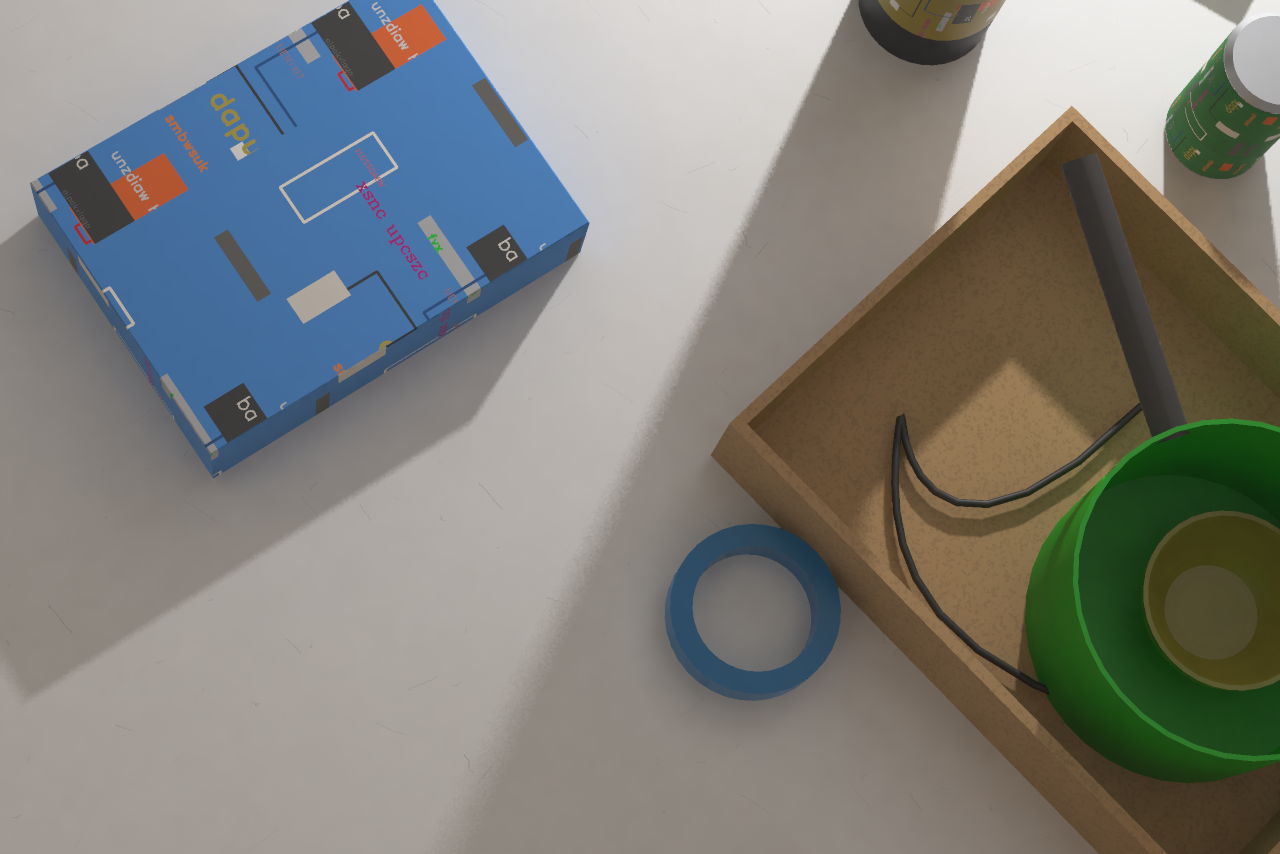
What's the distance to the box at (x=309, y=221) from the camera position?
1.59 meters
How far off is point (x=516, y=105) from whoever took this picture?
1.69 meters
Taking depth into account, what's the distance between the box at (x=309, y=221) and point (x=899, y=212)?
0.38 meters
